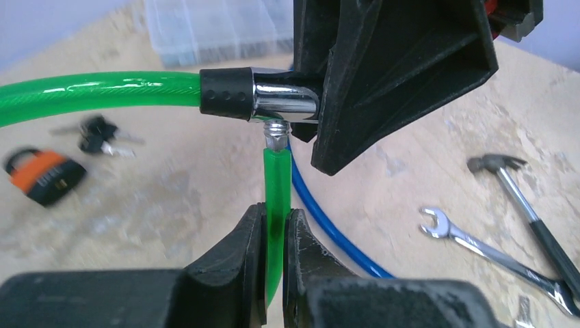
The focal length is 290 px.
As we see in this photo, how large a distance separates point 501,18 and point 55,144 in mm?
381

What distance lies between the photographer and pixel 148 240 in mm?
265

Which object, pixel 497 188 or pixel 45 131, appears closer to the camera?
pixel 45 131

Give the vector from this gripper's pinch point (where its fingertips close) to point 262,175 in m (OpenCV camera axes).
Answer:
(-0.026, -0.015, 0.165)

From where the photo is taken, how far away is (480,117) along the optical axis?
398mm

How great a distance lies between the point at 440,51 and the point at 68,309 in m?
0.118

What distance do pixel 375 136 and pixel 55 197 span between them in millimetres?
292

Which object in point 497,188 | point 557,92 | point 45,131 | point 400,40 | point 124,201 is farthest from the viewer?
point 557,92

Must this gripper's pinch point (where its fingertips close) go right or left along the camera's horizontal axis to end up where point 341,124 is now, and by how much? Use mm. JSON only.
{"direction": "right", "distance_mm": 27}

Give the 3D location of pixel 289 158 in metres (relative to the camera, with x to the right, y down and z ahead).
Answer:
(-0.002, -0.003, 0.134)

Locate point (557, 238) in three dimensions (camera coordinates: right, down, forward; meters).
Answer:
(0.284, 0.078, 0.314)

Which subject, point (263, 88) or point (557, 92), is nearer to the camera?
point (263, 88)

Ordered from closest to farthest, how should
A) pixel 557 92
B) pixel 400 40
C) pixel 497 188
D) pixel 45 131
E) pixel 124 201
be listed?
pixel 400 40 → pixel 124 201 → pixel 45 131 → pixel 497 188 → pixel 557 92

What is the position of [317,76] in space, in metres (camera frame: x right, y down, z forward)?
(0.010, -0.039, 0.126)

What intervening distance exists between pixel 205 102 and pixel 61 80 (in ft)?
0.162

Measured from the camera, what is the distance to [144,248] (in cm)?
26.1

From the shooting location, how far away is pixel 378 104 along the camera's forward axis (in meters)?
0.121

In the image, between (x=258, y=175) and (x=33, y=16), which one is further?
(x=33, y=16)

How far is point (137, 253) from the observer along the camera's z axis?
0.847 ft

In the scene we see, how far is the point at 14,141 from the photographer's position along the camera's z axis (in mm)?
301

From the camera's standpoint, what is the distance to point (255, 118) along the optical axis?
4.75 inches

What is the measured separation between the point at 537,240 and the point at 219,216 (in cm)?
33.3

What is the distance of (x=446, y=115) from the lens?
1.288 ft

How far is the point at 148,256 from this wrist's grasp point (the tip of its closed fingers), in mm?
172

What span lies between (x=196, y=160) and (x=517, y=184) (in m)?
0.372

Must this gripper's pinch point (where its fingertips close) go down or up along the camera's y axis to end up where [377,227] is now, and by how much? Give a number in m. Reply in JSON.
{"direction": "down", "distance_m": 0.038}

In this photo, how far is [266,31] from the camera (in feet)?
1.270
